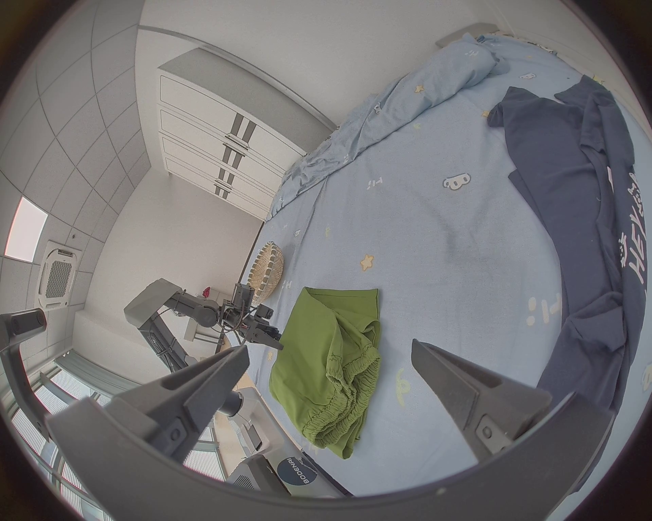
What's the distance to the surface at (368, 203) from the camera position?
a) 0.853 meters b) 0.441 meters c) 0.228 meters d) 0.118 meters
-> b)
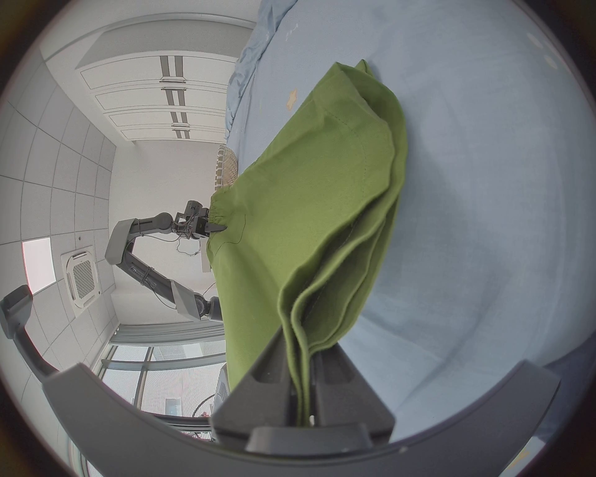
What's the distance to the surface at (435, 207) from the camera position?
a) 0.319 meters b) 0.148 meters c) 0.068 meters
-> c)
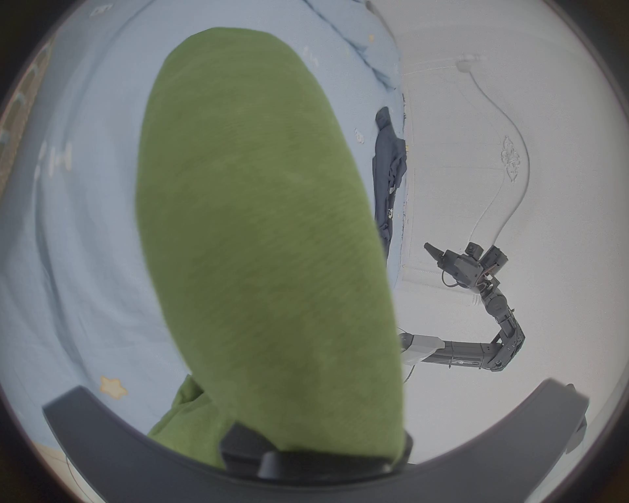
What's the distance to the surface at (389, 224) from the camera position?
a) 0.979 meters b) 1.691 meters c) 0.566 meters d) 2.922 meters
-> c)
